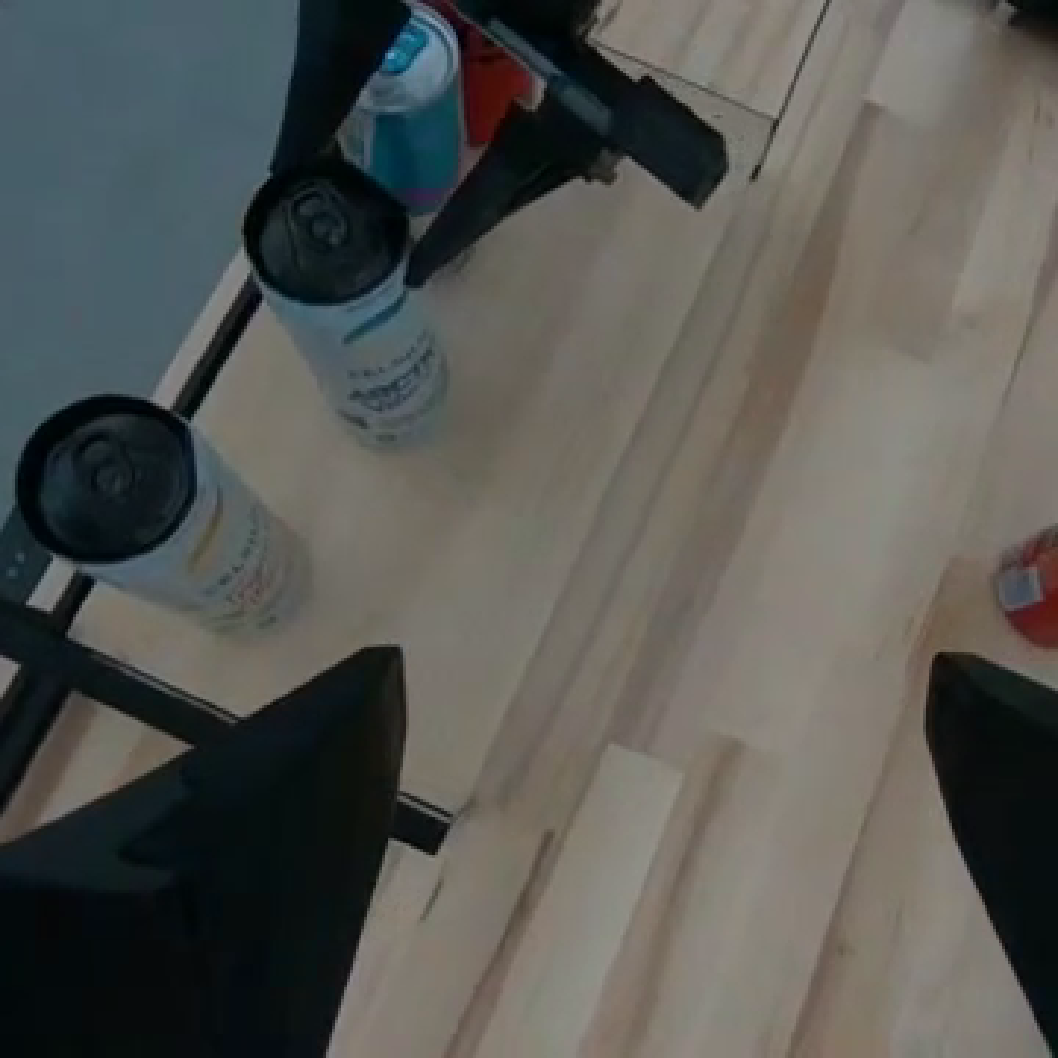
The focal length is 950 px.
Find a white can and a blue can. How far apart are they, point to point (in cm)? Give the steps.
White can: pixel (139, 509), depth ≈ 28.7 cm
Blue can: pixel (401, 136), depth ≈ 37.4 cm
Gap across the image ≈ 16.2 cm
Depth gap = 37.4 − 28.7 = 8.7 cm
Total distance = √(gap across the image² + depth gap²) = √(16.2² + 8.7²) = 18.4 cm
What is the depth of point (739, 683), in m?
0.492
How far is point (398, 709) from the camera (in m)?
0.100
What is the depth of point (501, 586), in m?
0.449
